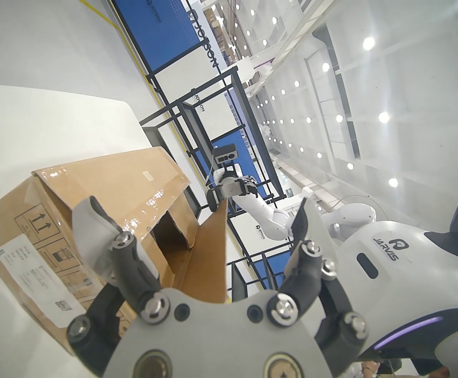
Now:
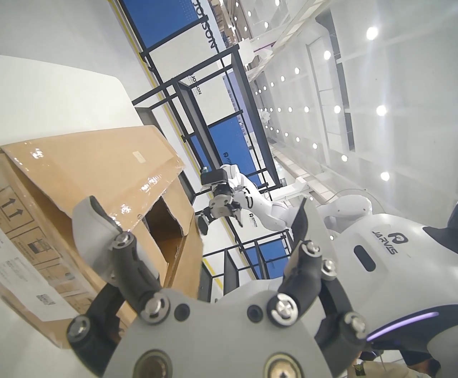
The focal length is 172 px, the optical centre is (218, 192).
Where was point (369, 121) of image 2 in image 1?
[372, 129]
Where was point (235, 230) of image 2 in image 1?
[243, 242]
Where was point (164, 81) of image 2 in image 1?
[169, 101]
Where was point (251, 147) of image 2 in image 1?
[255, 159]
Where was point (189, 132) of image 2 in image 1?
[193, 147]
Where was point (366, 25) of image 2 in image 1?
[363, 35]
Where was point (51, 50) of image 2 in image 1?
[64, 76]
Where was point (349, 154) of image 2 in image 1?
[355, 161]
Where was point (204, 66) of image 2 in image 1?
[206, 86]
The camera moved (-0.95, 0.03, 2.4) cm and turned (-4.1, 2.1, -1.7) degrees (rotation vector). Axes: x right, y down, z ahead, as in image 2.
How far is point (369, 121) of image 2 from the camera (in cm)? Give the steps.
Match in image 1: (372, 129)
Lens distortion: too large to triangulate
Estimated depth: about 420.1 cm
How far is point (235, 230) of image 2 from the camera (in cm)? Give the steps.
Match in image 1: (243, 242)
Lens distortion: small
Without the rotation = (243, 242) rotated by (4.1, -2.1, 1.7) degrees = (235, 229)
Disparity in y = 229 - 230 = -1 px, too small to triangulate
Estimated depth: about 371.7 cm
